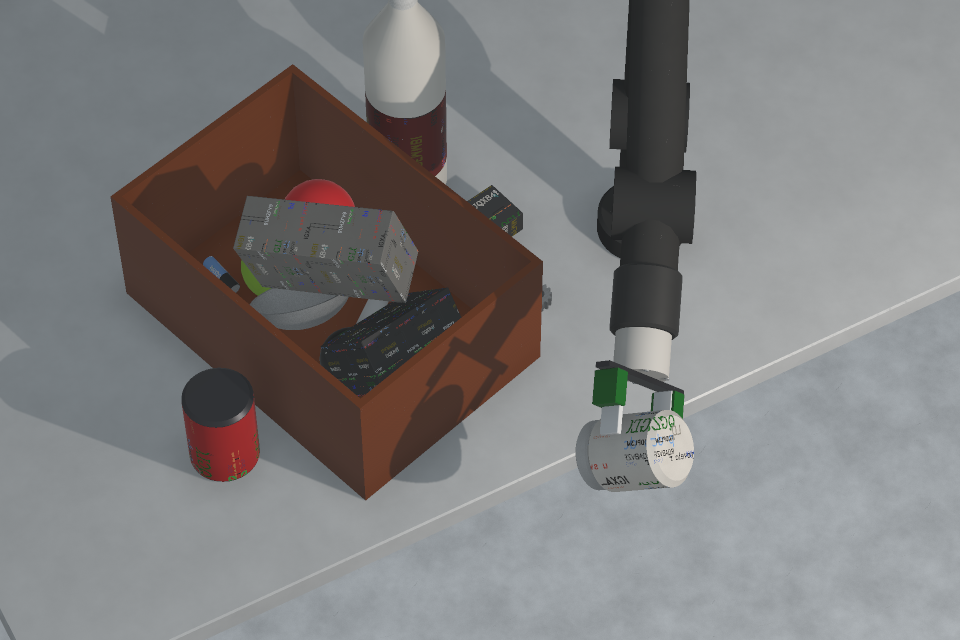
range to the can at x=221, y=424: 2.91 metres
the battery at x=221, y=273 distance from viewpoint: 3.13 metres
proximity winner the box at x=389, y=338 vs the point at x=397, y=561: The box at x=389, y=338
